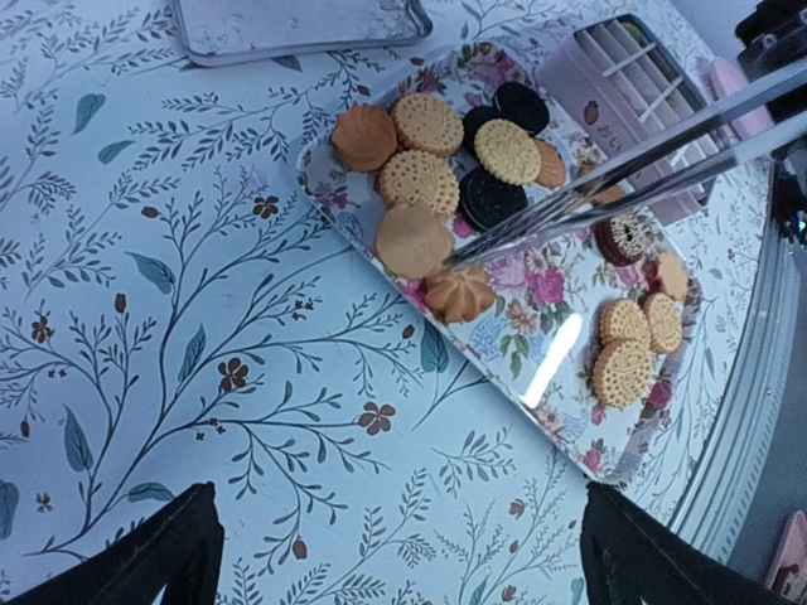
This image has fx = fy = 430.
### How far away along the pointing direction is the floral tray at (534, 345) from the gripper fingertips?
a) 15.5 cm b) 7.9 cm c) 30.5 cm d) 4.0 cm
a

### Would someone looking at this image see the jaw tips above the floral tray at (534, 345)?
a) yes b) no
b

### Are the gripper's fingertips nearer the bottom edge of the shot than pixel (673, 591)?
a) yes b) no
b

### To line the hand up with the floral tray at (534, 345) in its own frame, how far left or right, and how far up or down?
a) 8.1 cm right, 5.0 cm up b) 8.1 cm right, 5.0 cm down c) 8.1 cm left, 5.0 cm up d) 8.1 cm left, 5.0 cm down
b

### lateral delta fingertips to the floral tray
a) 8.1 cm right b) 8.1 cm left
a

